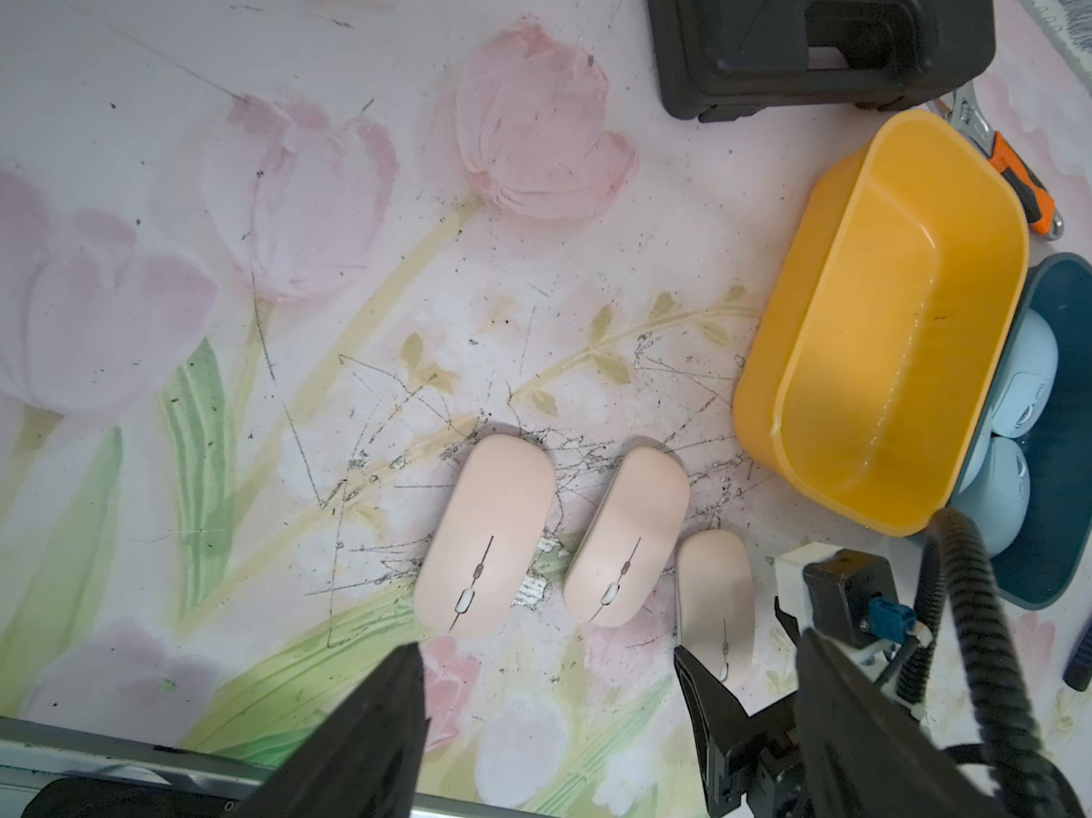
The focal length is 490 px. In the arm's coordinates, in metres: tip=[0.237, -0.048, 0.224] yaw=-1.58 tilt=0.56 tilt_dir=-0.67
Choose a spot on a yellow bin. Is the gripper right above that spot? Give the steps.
Yellow bin: pixel (865, 380)
Going straight down, the gripper lands at: (493, 482)
Gap right in the picture ≈ 0.290 m
Gap up in the picture ≈ 0.053 m
Picture right, in the arm's axes = (cos(yaw), sin(yaw)) = (cos(-1.58), sin(-1.58)) = (-0.009, -1.000)
Picture up, in the arm's axes = (-sin(yaw), cos(yaw)) = (1.000, -0.009)
Move = gap right * picture right + gap up * picture up = 0.290 * (-0.009, -1.000) + 0.053 * (1.000, -0.009) = (0.050, -0.290) m
New position = tip + move = (0.237, -0.048) + (0.050, -0.290) = (0.287, -0.338) m
Length of the move = sqrt(0.050^2 + (-0.290)^2) = 0.294 m
Lined up (within 0.02 m)? 0.294 >= 0.02, so no
